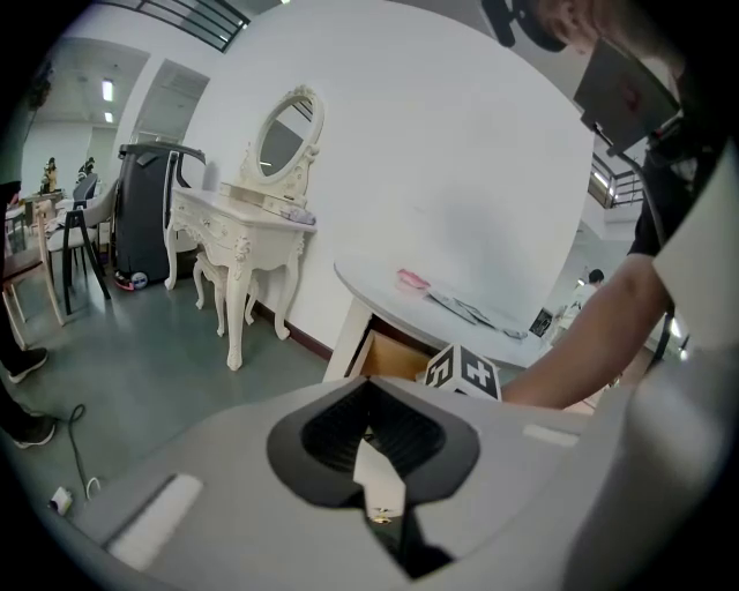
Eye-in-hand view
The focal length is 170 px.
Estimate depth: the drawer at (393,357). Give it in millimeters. 439mm
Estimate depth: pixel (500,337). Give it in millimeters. 374mm
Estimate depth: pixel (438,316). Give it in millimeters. 337mm
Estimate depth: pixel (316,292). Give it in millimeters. 1013mm
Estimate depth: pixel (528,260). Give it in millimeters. 644mm
